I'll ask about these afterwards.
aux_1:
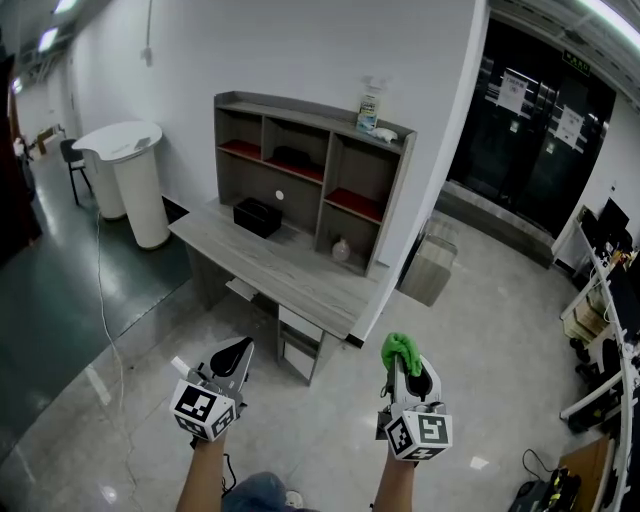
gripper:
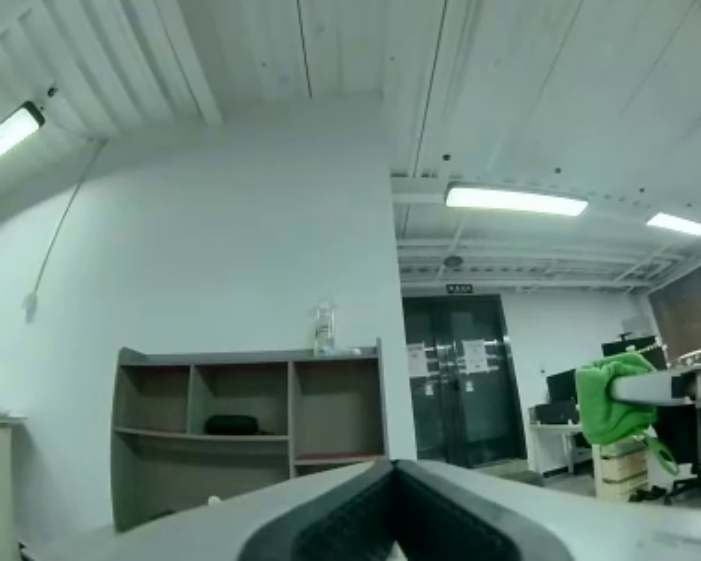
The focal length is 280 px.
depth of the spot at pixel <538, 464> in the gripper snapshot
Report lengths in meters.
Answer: 2.54 m
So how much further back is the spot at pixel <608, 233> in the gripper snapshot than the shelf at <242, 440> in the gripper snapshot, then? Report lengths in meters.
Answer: 1.97 m
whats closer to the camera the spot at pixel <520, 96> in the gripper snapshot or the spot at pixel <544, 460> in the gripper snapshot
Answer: the spot at pixel <520, 96> in the gripper snapshot
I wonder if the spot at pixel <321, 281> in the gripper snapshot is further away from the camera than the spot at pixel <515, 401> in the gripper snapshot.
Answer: nope
